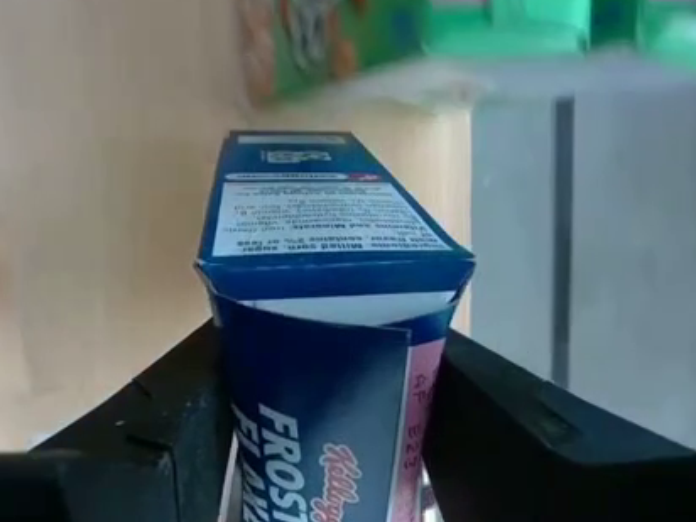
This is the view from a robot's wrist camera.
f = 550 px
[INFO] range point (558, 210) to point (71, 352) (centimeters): 166
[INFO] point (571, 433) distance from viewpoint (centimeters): 7
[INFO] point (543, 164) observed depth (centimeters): 163
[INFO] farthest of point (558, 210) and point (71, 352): point (558, 210)
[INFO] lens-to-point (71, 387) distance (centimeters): 19
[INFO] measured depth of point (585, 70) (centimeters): 15
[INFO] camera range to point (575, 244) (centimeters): 173
